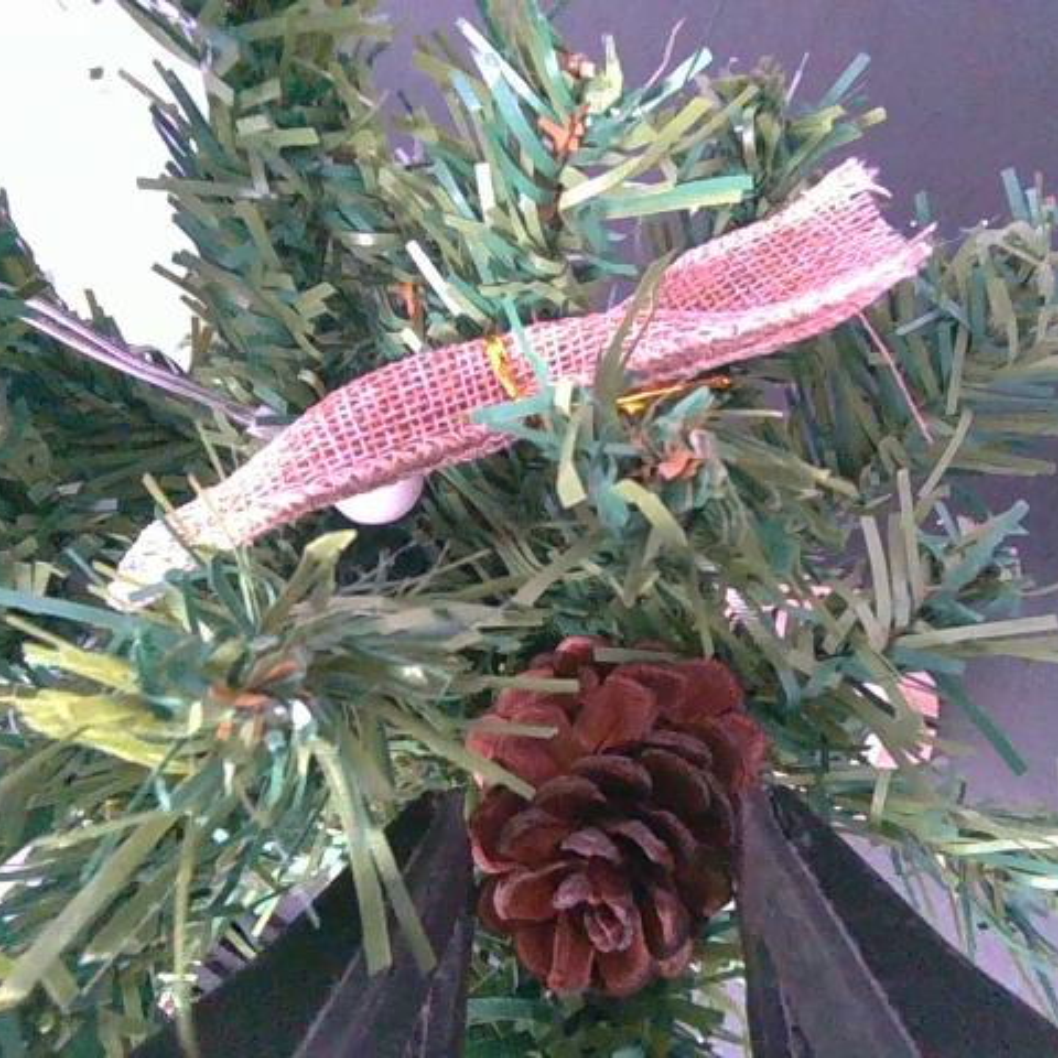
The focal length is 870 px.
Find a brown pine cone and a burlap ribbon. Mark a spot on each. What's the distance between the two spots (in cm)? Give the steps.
Brown pine cone: pixel (611, 865), depth ≈ 9.0 cm
Burlap ribbon: pixel (787, 276), depth ≈ 11.9 cm
Gap across the image ≈ 7.5 cm
Depth gap = 11.9 - 9.0 = 2.9 cm
Total distance = √(gap across the image² + depth gap²) = √(7.5² + 2.9²) = 8.0 cm
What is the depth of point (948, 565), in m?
0.10
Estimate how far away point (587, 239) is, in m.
0.11
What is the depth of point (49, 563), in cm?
11.5
